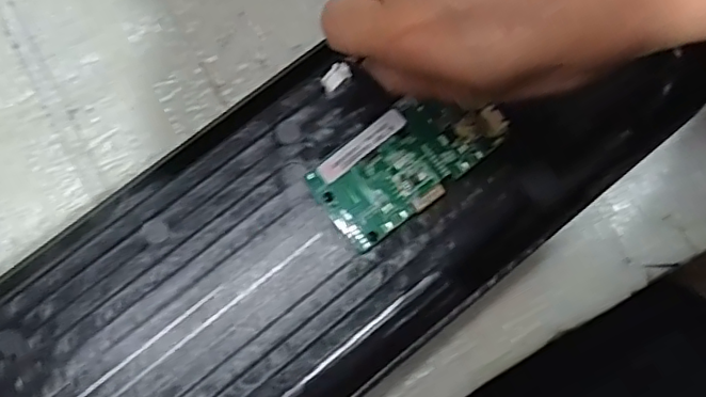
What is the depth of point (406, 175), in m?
0.30
